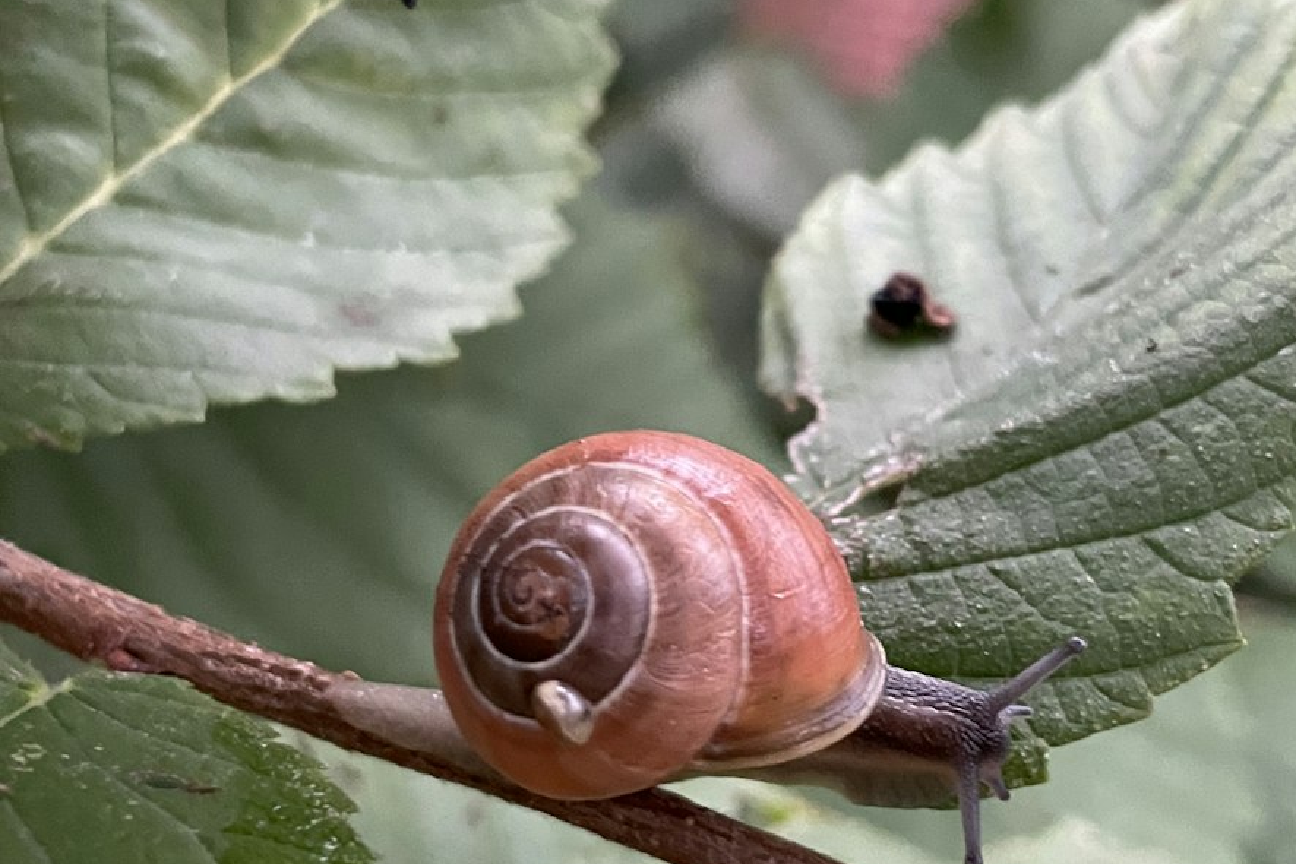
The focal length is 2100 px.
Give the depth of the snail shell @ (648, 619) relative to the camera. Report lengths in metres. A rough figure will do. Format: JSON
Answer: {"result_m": 0.10}
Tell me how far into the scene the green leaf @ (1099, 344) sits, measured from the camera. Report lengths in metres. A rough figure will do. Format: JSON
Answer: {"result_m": 0.10}
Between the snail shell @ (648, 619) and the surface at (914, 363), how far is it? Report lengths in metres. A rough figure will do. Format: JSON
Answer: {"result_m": 0.02}
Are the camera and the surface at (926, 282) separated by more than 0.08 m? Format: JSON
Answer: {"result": true}
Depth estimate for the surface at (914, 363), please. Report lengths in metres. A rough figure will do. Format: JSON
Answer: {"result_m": 0.11}
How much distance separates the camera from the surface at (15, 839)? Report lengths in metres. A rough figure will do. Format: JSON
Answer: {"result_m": 0.08}
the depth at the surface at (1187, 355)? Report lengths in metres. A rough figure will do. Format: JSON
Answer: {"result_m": 0.10}
